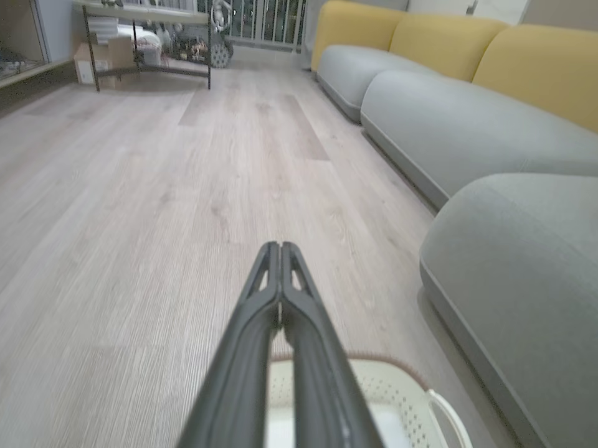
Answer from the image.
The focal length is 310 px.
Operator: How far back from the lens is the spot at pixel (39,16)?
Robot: roughly 139.7 centimetres
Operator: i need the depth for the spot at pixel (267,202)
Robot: roughly 103.9 centimetres
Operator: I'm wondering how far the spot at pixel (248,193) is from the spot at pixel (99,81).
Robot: roughly 156.2 centimetres
